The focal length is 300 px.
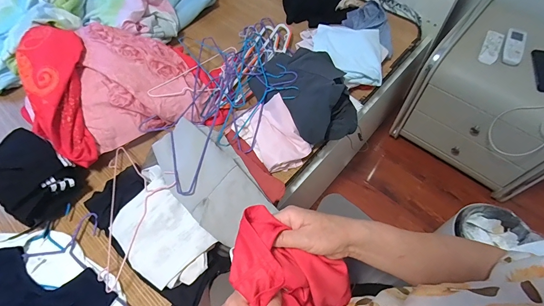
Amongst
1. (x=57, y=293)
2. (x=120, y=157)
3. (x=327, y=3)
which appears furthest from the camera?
(x=327, y=3)

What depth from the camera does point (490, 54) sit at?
94.0 cm

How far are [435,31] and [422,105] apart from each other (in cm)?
32.5

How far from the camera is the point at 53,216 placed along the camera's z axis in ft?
2.394

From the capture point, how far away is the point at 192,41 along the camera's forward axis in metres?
1.082

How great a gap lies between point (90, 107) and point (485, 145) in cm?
121.1

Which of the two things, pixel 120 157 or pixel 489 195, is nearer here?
pixel 120 157

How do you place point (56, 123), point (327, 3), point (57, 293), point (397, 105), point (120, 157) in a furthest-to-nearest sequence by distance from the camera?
point (397, 105), point (327, 3), point (120, 157), point (56, 123), point (57, 293)

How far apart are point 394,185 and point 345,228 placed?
0.957 meters

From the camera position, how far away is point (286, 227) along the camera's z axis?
0.377m

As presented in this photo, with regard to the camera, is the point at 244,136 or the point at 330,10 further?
the point at 330,10

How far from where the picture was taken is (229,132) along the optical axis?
831 millimetres

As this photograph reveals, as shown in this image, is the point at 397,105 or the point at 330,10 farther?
the point at 397,105

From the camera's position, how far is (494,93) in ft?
3.000

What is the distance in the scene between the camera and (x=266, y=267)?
35.9 cm

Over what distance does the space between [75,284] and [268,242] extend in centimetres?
55.1

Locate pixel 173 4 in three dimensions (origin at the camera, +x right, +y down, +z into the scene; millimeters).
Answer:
(-363, -548, 1110)

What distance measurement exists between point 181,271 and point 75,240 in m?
0.299

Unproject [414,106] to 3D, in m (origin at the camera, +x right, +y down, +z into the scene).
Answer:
(0.531, -0.174, 1.127)

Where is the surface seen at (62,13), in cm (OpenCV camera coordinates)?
(-63.8, -42.6, 91.9)

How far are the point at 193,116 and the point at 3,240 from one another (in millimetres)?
539

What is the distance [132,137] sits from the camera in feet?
2.714

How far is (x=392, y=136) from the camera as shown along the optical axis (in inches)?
52.04
